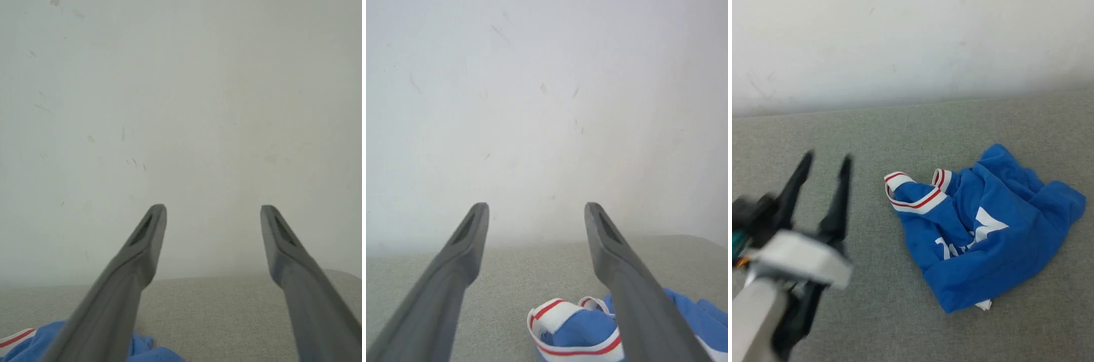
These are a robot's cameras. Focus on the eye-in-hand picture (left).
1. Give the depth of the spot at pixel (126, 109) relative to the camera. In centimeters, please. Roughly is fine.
50cm
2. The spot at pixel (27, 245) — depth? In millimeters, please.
592mm
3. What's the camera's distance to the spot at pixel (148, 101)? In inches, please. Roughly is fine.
19in
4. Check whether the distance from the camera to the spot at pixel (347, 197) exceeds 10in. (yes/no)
Yes
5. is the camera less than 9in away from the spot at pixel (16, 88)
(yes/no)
No
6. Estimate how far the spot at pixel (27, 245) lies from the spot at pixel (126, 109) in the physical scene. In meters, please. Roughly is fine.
0.38m
